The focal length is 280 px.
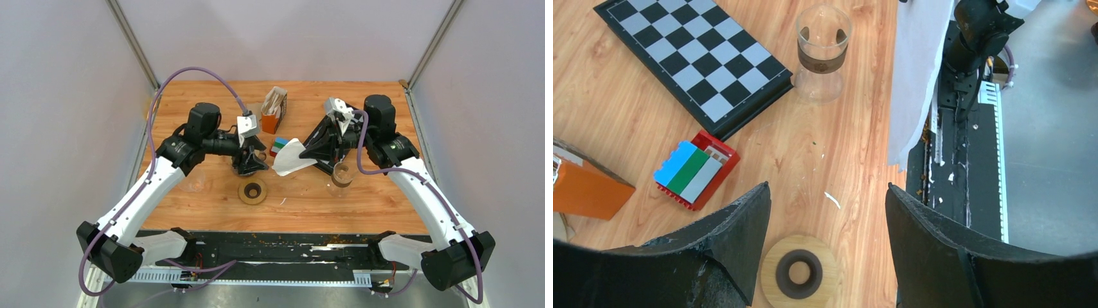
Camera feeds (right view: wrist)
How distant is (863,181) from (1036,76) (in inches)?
16.21

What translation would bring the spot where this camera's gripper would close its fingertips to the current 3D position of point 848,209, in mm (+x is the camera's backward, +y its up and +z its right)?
(-271, -64, 29)

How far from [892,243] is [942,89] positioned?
17.33 inches

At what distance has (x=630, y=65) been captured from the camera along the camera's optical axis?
47.1 centimetres

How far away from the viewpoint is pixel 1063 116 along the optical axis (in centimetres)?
50.8

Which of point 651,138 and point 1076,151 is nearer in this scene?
point 651,138

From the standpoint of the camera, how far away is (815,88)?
1.451ft

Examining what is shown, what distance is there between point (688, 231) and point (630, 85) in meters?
0.50

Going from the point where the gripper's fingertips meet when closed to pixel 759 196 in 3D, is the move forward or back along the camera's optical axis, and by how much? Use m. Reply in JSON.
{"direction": "back", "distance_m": 0.028}

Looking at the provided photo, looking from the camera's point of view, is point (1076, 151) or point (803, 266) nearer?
point (803, 266)

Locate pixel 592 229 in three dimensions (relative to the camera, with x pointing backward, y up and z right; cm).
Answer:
(-38.2, -10.1, -33.2)

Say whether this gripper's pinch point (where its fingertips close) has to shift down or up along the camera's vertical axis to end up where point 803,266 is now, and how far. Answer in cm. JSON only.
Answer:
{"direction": "down", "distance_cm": 13.5}

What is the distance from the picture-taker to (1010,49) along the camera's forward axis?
1.813 feet

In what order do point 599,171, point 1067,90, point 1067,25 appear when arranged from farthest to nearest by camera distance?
1. point 1067,25
2. point 1067,90
3. point 599,171

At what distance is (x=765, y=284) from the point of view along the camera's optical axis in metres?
0.36

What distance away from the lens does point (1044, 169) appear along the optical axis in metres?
0.47

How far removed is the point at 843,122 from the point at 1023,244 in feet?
1.11

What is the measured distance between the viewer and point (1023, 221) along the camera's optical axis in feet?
1.43

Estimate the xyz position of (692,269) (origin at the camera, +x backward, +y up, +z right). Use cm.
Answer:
(-6.3, -2.6, -3.1)

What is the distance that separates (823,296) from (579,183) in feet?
1.04

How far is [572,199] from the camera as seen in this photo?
0.31 m

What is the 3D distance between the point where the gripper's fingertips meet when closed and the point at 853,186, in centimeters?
28.8

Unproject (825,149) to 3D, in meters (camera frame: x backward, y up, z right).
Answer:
(-0.449, 0.011, -0.009)

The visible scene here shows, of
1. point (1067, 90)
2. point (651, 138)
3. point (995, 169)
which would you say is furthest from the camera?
point (1067, 90)

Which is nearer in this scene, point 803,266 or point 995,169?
point 803,266

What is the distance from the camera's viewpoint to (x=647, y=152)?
0.42 m

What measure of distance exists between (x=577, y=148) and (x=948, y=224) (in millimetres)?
529
